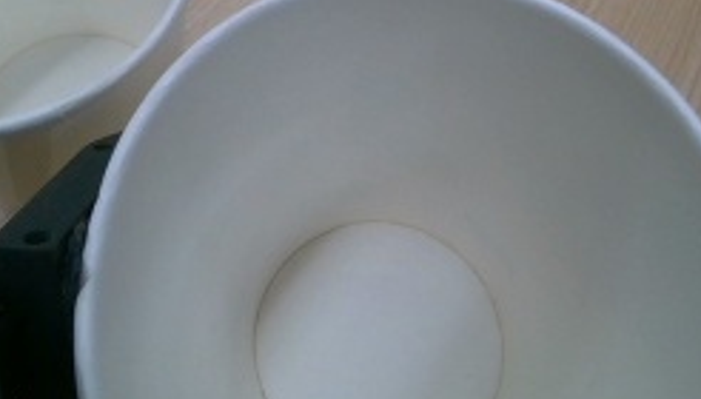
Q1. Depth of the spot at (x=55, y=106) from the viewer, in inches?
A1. 3.2 in.

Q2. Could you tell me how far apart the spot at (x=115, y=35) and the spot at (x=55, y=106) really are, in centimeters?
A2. 9.5 cm.

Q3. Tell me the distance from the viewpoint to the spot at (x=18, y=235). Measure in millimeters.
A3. 65 mm.

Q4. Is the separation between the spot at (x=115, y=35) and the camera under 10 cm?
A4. No.

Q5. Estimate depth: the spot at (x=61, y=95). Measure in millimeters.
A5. 159 mm.

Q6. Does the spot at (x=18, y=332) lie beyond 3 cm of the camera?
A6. Yes.

